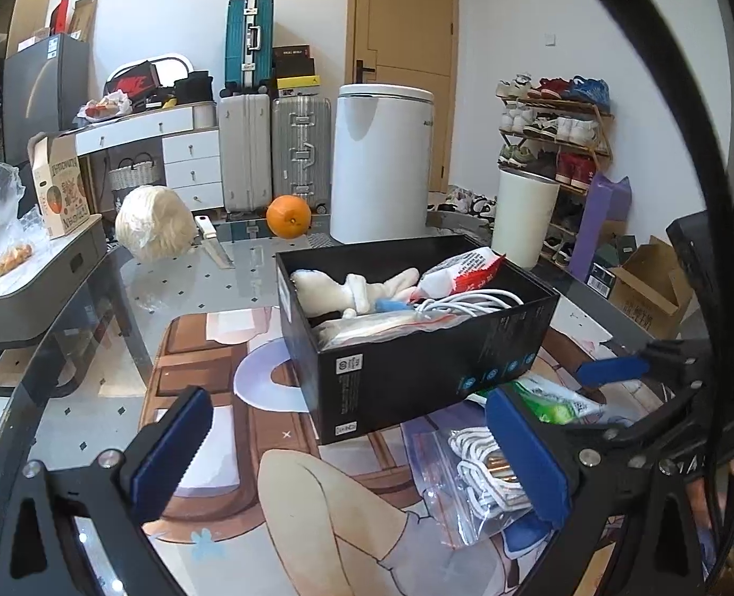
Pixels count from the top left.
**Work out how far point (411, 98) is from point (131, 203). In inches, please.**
15.3

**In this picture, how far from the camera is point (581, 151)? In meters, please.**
1.196

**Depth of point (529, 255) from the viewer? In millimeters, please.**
396

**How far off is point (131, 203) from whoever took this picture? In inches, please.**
13.3

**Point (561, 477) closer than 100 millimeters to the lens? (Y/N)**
Y

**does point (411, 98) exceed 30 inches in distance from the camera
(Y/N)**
N

